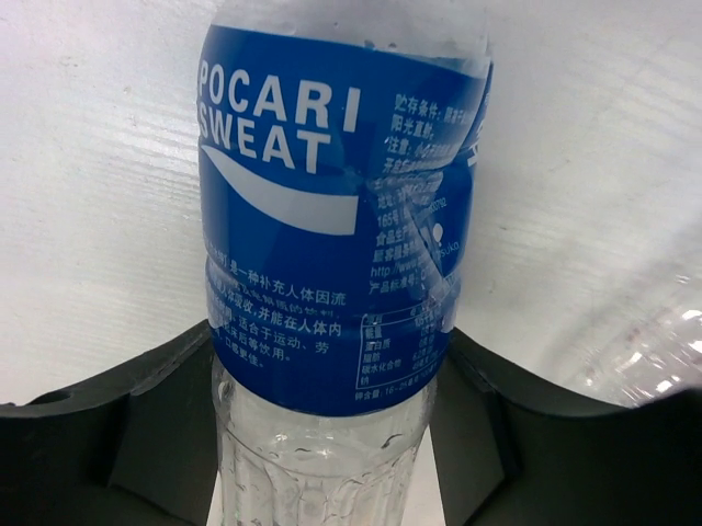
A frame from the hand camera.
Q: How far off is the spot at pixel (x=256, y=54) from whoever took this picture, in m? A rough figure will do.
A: 0.07 m.
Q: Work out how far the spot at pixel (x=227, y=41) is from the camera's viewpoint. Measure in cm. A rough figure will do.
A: 8 cm.
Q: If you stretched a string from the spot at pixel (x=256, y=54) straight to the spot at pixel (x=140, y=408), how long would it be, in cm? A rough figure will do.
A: 7 cm.
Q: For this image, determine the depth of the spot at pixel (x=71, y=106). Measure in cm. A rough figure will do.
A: 13 cm.
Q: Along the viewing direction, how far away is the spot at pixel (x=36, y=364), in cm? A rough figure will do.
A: 17 cm.
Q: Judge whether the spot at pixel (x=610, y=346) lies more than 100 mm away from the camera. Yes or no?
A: Yes.
